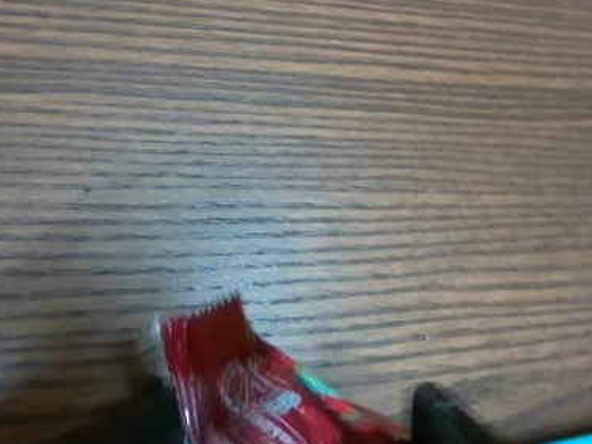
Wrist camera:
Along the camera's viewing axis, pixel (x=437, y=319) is 0.150 m out.
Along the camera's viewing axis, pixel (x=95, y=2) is 0.144 m out.
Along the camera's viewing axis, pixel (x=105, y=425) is 0.072 m out.
